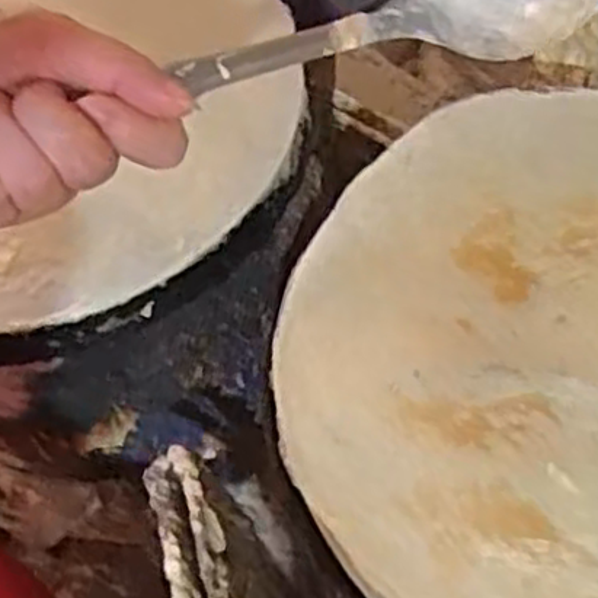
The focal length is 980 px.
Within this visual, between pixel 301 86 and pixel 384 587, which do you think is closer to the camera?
pixel 384 587

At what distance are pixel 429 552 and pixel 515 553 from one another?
42 mm

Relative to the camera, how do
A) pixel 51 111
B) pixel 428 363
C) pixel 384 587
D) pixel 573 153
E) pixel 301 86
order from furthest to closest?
pixel 301 86, pixel 573 153, pixel 428 363, pixel 384 587, pixel 51 111

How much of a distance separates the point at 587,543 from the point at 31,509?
0.511 metres

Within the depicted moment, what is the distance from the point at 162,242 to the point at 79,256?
5.2 cm

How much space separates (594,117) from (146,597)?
960 mm

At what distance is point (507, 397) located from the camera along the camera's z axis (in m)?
0.540

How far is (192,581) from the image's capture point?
0.615m

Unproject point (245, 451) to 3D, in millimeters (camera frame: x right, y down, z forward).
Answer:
(-50, 140, 930)

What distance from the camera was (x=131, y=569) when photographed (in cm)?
136.3

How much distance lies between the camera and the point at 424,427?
541mm

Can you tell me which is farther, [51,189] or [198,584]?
[198,584]

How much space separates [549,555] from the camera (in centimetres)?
50.2

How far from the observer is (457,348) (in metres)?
0.562

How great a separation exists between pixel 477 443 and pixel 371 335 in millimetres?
85

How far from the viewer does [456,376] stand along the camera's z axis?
0.550 meters

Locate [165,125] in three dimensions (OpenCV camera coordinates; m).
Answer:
(-0.048, -0.062, 0.346)

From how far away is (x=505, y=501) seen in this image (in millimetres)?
516

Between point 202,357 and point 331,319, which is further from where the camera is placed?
point 202,357

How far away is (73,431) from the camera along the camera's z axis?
2.491 ft

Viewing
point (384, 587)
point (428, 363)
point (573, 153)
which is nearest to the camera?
point (384, 587)

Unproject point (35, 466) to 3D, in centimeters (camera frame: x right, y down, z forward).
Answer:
(-21.5, 13.5, 81.7)

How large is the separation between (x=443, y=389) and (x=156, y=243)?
0.198m
